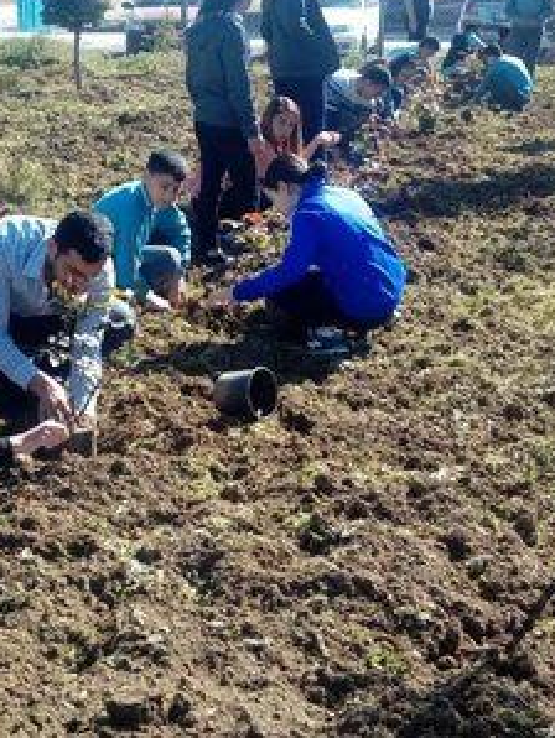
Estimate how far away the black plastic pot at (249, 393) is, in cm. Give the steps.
Opposite edges: (212, 393), (278, 393)
True size ~ 24.7 cm
Size in pixels = 278 - 212 = 66 px
Focal length ~ 1290 px
Depth = focal length * true size / size in pixels = 1290 * 24.7 / 66 = 482.8 cm
